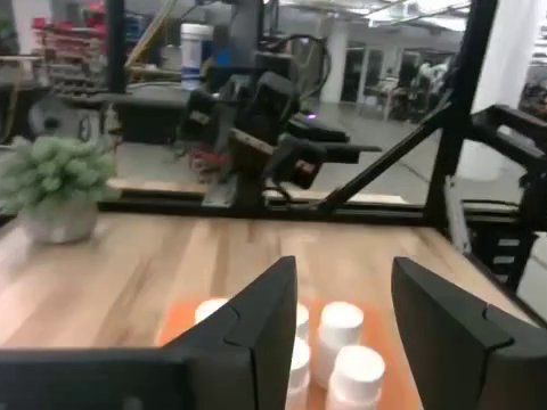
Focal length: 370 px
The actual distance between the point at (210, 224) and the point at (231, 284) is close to 20.7 cm.
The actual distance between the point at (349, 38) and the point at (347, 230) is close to 423.3 cm.
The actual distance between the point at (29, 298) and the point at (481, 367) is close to 55.5 cm.
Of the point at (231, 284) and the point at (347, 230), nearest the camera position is the point at (231, 284).
